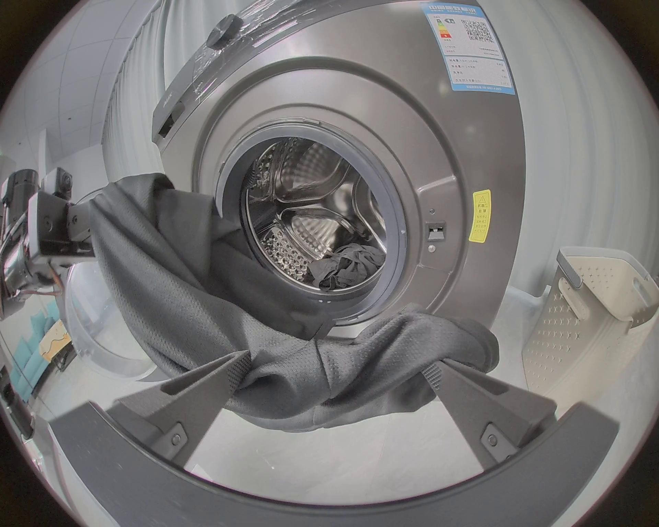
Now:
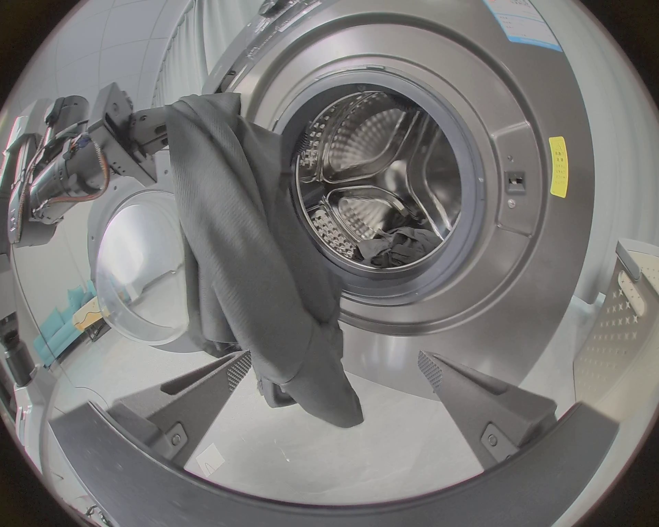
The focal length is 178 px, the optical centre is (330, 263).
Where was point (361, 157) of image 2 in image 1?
[311, 179]
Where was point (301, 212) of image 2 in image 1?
[252, 239]
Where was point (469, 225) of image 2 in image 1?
[393, 266]
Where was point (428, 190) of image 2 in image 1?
[373, 210]
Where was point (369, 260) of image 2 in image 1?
[318, 282]
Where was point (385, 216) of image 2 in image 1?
[336, 231]
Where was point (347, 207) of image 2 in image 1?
[299, 223]
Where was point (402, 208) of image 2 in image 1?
[349, 227]
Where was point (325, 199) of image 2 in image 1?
[279, 217]
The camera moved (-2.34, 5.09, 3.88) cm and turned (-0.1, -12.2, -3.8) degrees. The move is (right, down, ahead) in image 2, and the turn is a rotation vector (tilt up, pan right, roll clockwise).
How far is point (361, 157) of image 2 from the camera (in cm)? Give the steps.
In image 1: (311, 179)
Lens distortion: too large to triangulate
Estimated depth ≈ 46.3 cm
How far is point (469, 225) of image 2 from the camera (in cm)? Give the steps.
In image 1: (393, 266)
Lens distortion: too large to triangulate
Estimated depth ≈ 15.8 cm
